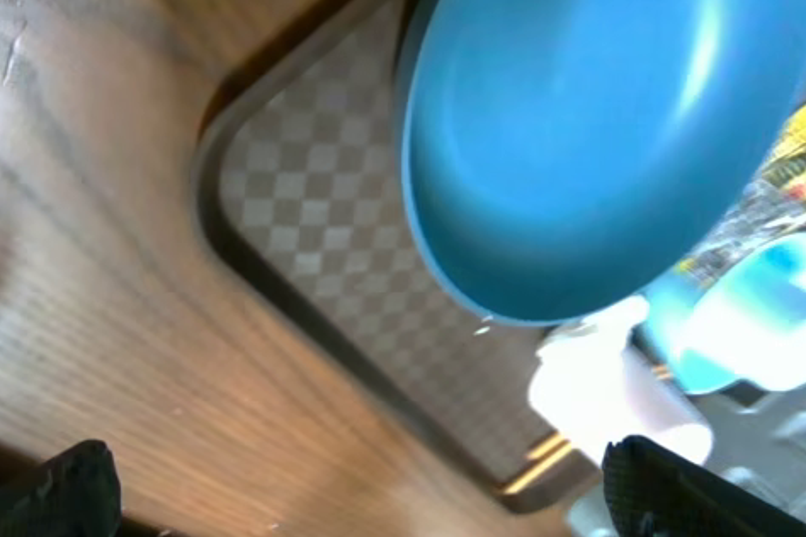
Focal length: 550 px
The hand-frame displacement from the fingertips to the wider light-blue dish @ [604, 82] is 11.8 centimetres right, 3.9 centimetres up and 20.5 centimetres forward.
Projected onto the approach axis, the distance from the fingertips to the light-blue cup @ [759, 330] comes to 18.9 centimetres.
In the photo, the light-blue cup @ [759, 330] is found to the right of the gripper.
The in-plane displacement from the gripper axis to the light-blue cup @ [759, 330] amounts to 22.3 centimetres right and 9.0 centimetres down.
